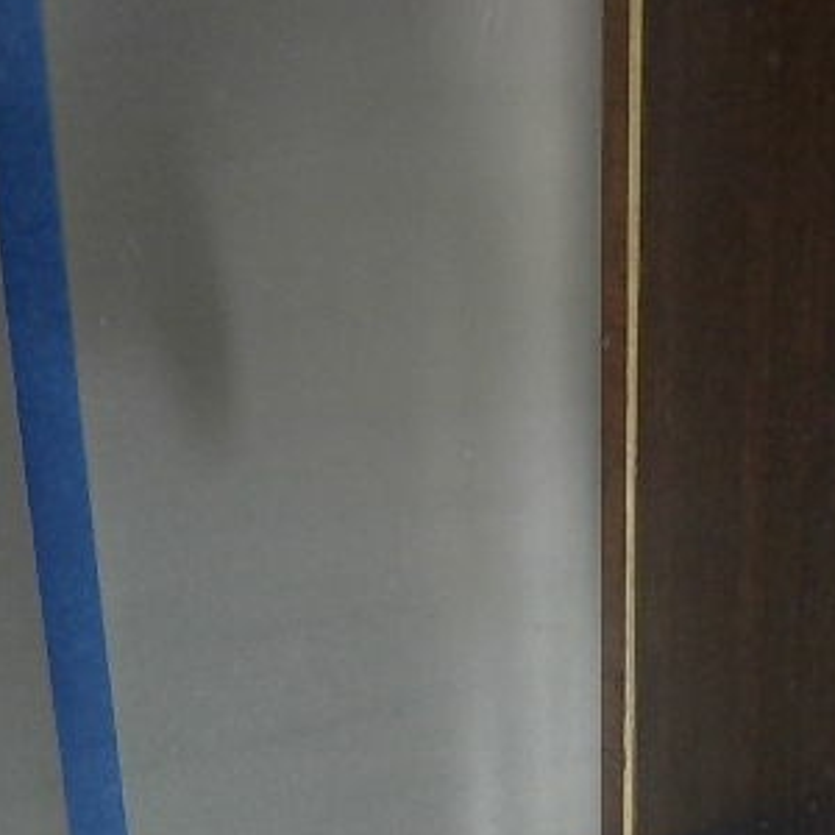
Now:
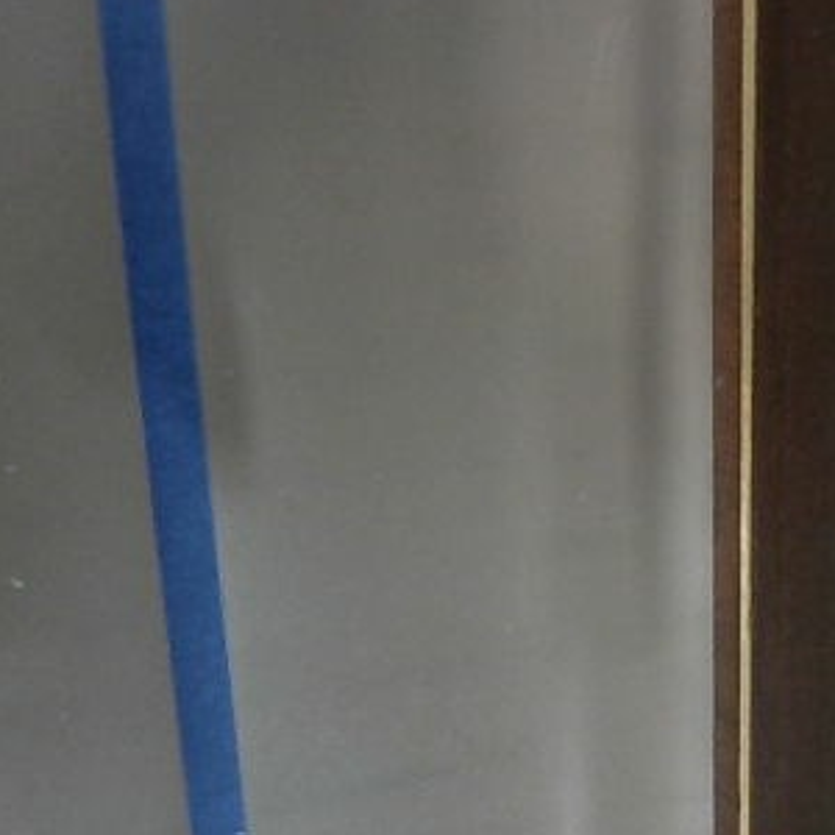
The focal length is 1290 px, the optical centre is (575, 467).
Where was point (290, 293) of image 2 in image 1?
[168, 241]
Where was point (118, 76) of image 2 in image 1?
out of view
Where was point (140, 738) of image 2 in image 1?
[12, 691]
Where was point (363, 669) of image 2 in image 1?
[243, 624]
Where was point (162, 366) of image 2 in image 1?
[34, 312]
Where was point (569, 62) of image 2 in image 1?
[456, 16]
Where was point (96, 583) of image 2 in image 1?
out of view
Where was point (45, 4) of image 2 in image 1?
out of view
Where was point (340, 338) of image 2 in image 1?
[220, 288]
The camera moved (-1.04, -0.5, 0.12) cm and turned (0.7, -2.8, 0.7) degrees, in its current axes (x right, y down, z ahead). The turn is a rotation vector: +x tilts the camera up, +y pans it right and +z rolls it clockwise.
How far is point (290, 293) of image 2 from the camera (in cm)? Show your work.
In image 1: (168, 241)
Lens distortion: small
Without the rotation = (168, 241) rotated by (-0.7, 2.8, -0.7) degrees = (234, 265)
Disparity in x = 234 - 290 = -56 px
Pixels from centre = 234 - 575 = -341 px
Depth = (focal length * move right - pixels from centre * move ahead) / disparity = (1290 * (-1.04) - (-341) * 0.12) / (-56) = (-1341.6 - (-40.92)) / (-56) = -1300.68 / (-56) = 23.2 cm
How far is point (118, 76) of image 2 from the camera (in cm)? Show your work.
In image 1: out of view, so can't triangulate
Depth ≈ 21.0 cm
